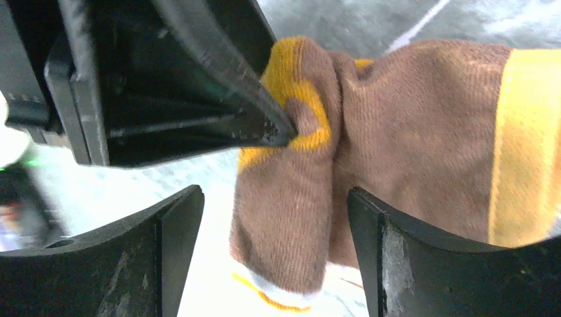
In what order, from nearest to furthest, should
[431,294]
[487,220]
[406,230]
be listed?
[431,294], [406,230], [487,220]

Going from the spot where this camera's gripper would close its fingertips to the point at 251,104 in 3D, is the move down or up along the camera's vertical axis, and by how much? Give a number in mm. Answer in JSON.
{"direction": "up", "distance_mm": 38}

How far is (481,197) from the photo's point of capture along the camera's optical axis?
0.110 m

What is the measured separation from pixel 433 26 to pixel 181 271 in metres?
0.157

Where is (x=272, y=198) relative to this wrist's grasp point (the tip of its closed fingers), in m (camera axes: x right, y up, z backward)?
(0.000, -0.001, 0.013)

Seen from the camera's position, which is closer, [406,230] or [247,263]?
[406,230]

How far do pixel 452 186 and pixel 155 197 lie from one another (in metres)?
0.226

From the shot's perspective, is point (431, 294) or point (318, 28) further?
point (318, 28)

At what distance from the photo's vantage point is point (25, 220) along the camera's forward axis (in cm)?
34.8

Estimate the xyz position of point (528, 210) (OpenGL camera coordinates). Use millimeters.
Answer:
(83, -18, -97)

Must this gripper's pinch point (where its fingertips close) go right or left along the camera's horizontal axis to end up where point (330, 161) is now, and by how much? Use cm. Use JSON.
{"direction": "right", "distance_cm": 2.7}

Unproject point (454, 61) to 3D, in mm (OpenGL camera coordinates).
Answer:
(64, 37, -108)

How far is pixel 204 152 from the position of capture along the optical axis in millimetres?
123

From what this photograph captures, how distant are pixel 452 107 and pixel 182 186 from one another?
195 millimetres

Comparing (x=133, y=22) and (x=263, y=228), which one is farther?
(x=263, y=228)

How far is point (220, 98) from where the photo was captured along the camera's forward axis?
103 mm

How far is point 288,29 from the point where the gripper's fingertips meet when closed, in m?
0.095

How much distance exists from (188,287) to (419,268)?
235mm

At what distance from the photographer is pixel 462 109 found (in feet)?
0.360

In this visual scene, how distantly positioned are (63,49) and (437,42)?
124 mm

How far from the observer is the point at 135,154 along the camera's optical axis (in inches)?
4.24

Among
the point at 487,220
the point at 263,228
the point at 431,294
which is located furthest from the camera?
the point at 263,228

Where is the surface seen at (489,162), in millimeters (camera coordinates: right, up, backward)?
(75, -2, -104)

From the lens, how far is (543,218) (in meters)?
0.096

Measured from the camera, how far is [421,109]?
12.1 cm

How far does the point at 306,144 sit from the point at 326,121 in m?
0.014

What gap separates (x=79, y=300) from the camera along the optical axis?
62 millimetres
